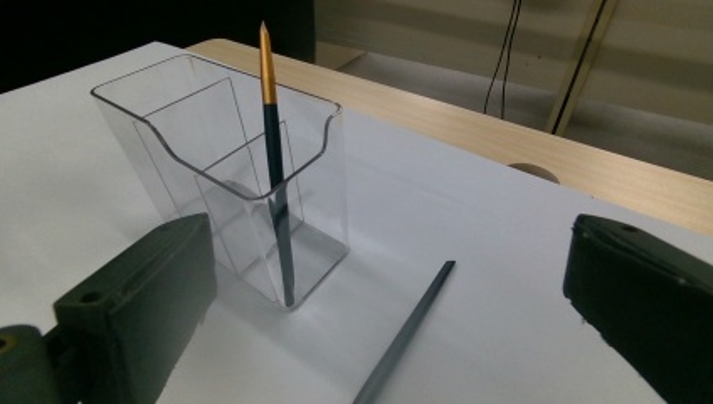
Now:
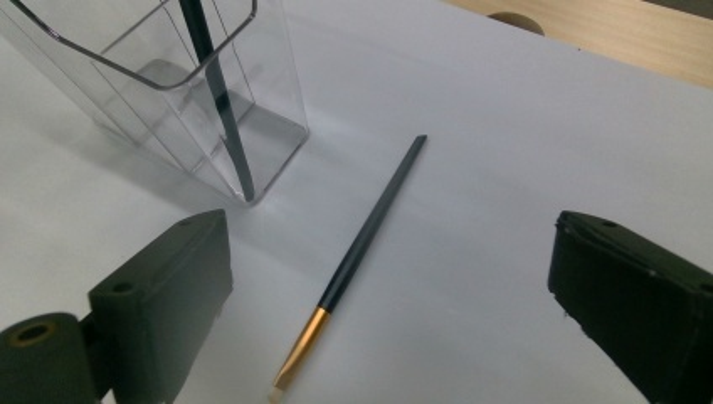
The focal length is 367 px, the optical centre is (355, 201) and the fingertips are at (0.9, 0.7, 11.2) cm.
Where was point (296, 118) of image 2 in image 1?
[339, 237]
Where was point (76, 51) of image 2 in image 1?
[186, 167]
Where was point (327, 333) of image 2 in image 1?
out of view
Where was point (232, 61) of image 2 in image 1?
[293, 185]
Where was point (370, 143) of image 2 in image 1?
[403, 264]
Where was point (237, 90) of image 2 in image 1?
[291, 208]
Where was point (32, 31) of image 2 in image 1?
[158, 152]
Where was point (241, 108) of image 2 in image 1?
[293, 223]
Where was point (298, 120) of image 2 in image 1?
[340, 238]
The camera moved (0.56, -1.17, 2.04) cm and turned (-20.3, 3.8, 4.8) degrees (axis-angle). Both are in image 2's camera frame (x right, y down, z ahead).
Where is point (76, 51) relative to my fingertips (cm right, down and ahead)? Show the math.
Same point in image 1: (186, 167)
Lens distortion: small
With the camera's turn undone = (186, 167) rotated by (20.3, -3.8, -4.8) degrees = (128, 40)
Shift in x = 128 - 76 = 52 px
Pixels from centre = 128 - 355 = -227 px
Depth = (focal length · move right - pixels from centre · move ahead) / shift = (367 · 0.56 - (-227) · 2.04) / 52 = (205.52 - (-463.08)) / 52 = 668.6 / 52 = 12.9 cm
Right of the camera = (x - centre x) · depth / focal length = (76 - 355) · 12.9 / 367 = -9.8 cm
Down from the camera = (y - centre y) · depth / focal length = (51 - 201) · 12.9 / 367 = -5.3 cm
From the fingertips = (right, down, depth) - fingertips = (-9.8, -5.3, 12.9) - (0.9, 0.7, 11.2) = (-10.7, -6.0, 1.7) cm
If I closed now, would that point be between the fingertips? no
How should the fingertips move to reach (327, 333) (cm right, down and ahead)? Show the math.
Same point in image 1: out of view, so can't triangulate
Depth by eye ≈ 16.0 cm
Right of the camera = (x - centre x) · depth / focal length = (327 - 355) · 16.0 / 367 = -1.2 cm
Down from the camera = (y - centre y) · depth / focal length = (333 - 201) · 16.0 / 367 = 5.8 cm
From the fingertips = (right, down, depth) - fingertips = (-1.2, 5.8, 16.0) - (0.9, 0.7, 11.2) = (-2.1, 5.1, 4.8) cm
If I closed now, would that point be between the fingertips? no
